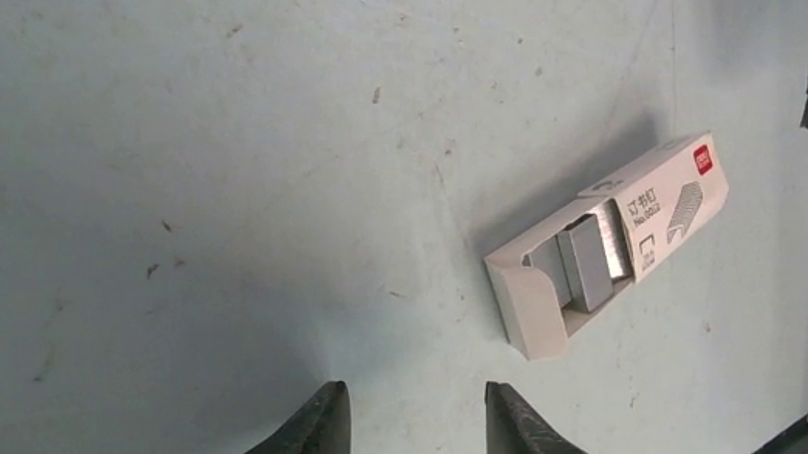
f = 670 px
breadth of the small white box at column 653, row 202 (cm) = 3
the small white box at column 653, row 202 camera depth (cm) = 20
